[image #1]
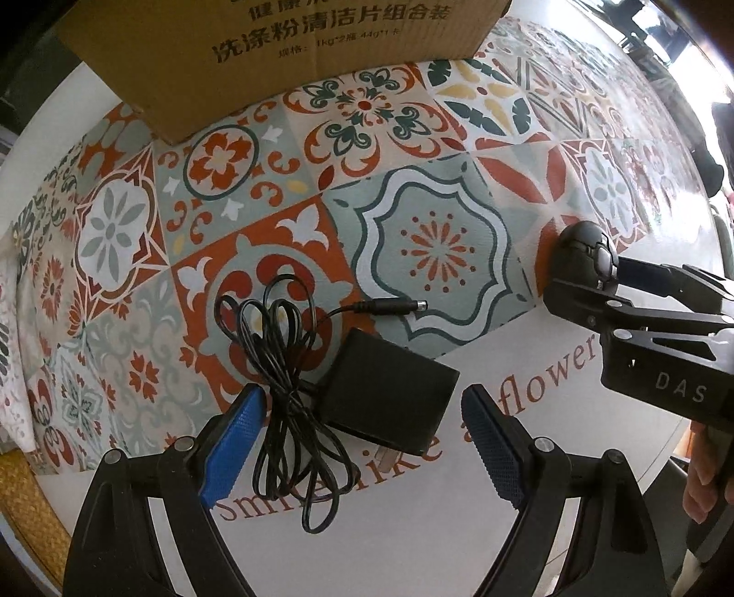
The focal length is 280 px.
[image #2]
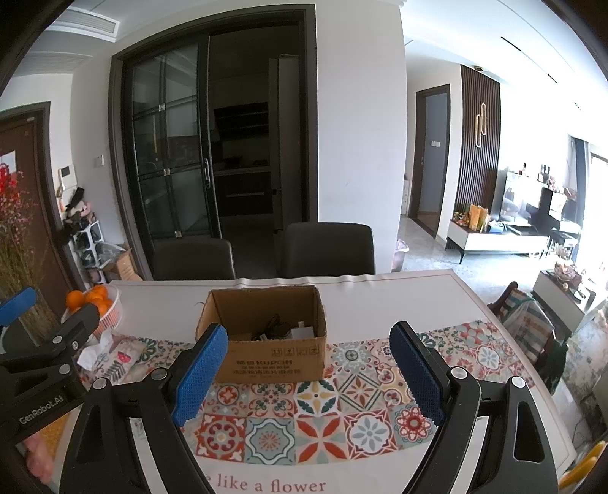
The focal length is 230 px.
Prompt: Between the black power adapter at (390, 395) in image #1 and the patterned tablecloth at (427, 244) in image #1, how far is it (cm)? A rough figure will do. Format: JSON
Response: {"answer_cm": 8}

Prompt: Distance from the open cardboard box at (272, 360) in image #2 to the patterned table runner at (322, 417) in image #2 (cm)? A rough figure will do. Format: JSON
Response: {"answer_cm": 15}

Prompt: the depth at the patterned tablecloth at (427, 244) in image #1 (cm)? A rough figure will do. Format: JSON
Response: {"answer_cm": 14}

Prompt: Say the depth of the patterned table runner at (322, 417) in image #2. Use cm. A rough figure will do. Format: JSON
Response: {"answer_cm": 38}

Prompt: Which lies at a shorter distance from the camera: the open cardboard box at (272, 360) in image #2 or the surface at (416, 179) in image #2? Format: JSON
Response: {"answer": "open cardboard box at (272, 360) in image #2"}

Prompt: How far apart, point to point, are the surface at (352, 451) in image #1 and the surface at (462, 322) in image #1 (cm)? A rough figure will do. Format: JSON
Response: {"answer_cm": 9}

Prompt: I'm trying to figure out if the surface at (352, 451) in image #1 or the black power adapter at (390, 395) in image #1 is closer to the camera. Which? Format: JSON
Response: {"answer": "black power adapter at (390, 395) in image #1"}

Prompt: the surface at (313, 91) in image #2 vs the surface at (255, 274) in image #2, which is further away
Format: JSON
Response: {"answer": "surface at (255, 274) in image #2"}

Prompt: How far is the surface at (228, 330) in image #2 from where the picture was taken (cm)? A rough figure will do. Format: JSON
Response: {"answer_cm": 55}

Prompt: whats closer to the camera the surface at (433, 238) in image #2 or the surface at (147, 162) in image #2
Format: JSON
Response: {"answer": "surface at (147, 162) in image #2"}

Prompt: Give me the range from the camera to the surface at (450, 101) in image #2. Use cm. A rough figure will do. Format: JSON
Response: {"answer_cm": 194}

